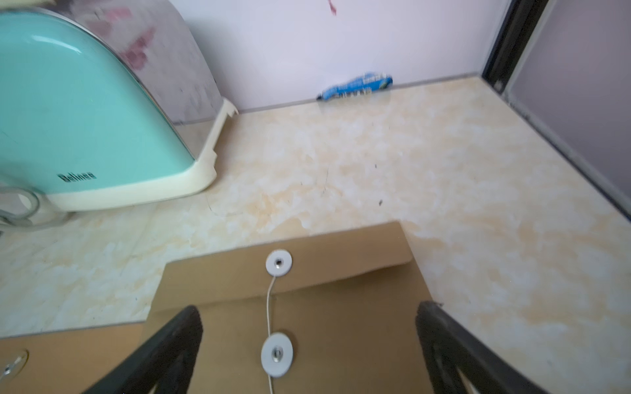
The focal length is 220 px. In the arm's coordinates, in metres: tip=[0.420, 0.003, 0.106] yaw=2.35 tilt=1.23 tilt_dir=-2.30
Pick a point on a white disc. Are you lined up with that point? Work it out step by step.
White disc: pixel (277, 352)
Where the gripper would land, going straight down: (328, 355)
Offset right in the picture ≈ -0.037 m
Offset up in the picture ≈ 0.003 m
Picture right, in the arm's axes = (cos(yaw), sin(yaw)) = (cos(2.35), sin(2.35)) = (-0.703, 0.711)
Picture up, in the arm's axes = (-sin(yaw), cos(yaw)) = (-0.711, -0.703)
Move = offset right × picture right + offset up × picture up = -0.037 × (-0.703, 0.711) + 0.003 × (-0.711, -0.703) = (0.024, -0.028) m
Target = tip + move = (0.420, 0.003) + (0.024, -0.028) = (0.444, -0.025) m
Distance to move = √(0.024² + (-0.028)²) = 0.037 m
Lined up (within 0.02 m)? 0.037 ≥ 0.02, so no
